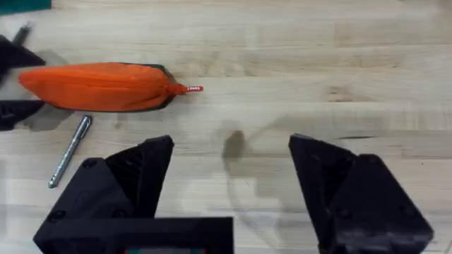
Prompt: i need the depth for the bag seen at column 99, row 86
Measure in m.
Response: It's about 0.369 m away.

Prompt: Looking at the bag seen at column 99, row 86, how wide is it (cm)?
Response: Maybe 7.9 cm.

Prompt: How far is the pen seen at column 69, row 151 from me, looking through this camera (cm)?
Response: Maybe 45.6 cm.

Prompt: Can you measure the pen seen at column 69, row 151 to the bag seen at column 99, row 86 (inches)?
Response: It's about 6.5 in.

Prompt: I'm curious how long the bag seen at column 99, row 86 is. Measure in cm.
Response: It measures roughly 27.2 cm.

